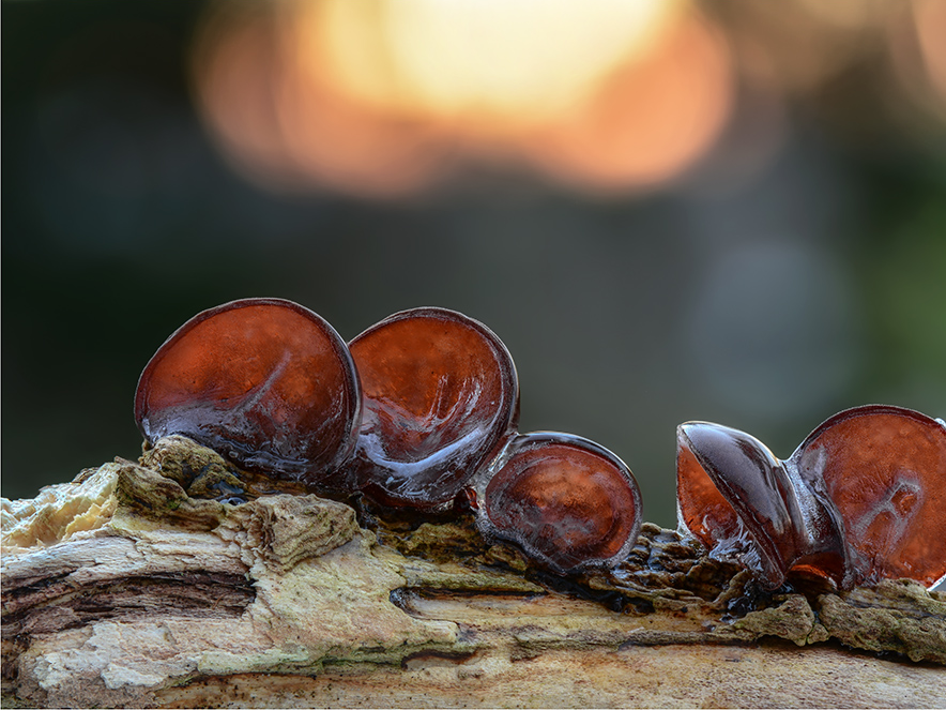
| the cluster of jelly ear fungi at 545,485 to the small fungus cap at 254,387 straight line (cm) | 4.2 |
| the small fungus cap at 254,387 depth value (cm) | 18.6 |
| depth to the surface at 420,480 (cm) | 18.9 |
| camera-to-cluster of jelly ear fungi at 545,485 distance (cm) | 18.6 |
| range to the surface at 444,407 (cm) | 19.4 |
| the surface at 855,517 observed depth (cm) | 19.2 |
| the surface at 539,471 depth from viewpoint (cm) | 18.5 |
